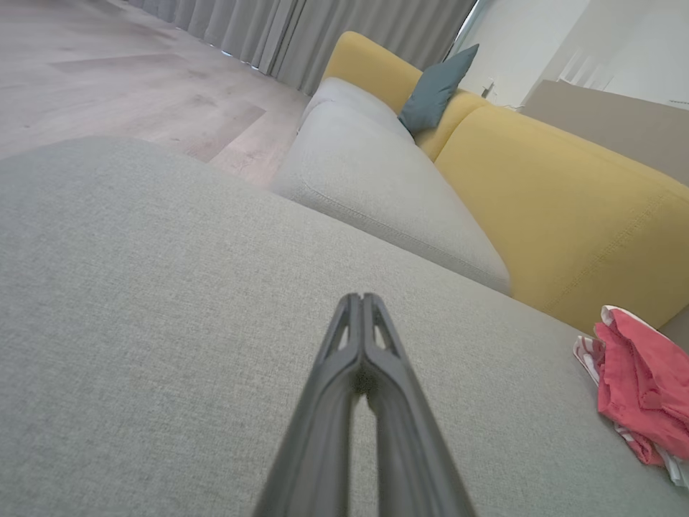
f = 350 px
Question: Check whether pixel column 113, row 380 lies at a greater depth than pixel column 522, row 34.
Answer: Nope

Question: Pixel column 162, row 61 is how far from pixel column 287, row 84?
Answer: 1.54 m

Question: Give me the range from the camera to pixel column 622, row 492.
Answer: 0.28 m

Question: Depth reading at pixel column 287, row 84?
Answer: 3.50 m

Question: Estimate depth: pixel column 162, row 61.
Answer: 2.14 m

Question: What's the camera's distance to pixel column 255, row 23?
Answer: 3.23 m

